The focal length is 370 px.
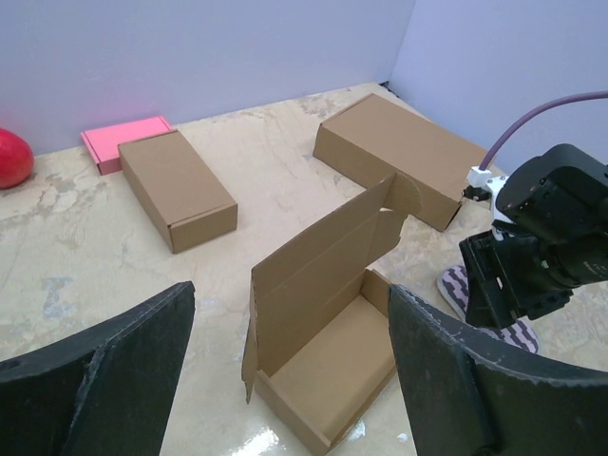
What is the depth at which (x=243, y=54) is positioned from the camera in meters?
0.647

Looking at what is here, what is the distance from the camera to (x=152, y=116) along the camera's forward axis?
0.621 metres

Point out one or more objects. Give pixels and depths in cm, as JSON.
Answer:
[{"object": "paper box", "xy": [328, 356], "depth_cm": 41.3}]

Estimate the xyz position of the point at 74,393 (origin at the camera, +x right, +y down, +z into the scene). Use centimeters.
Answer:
(-4.6, 3.2, 7.2)

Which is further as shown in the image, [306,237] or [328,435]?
[328,435]

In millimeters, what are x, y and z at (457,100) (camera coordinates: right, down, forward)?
(324, -288, 810)

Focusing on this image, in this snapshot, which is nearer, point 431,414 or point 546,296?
point 431,414

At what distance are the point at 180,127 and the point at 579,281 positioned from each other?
24.23 inches

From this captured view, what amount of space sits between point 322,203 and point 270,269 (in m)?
0.325

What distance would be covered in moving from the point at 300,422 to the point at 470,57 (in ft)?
2.491

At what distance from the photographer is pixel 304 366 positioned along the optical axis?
0.402m

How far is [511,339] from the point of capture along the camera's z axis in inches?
17.46

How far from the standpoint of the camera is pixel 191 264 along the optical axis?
465mm

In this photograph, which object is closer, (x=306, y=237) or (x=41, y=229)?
(x=306, y=237)

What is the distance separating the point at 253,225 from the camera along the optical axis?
0.525m

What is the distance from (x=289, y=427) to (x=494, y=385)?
0.335 metres

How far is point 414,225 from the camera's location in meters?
0.579

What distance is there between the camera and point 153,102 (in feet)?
1.991
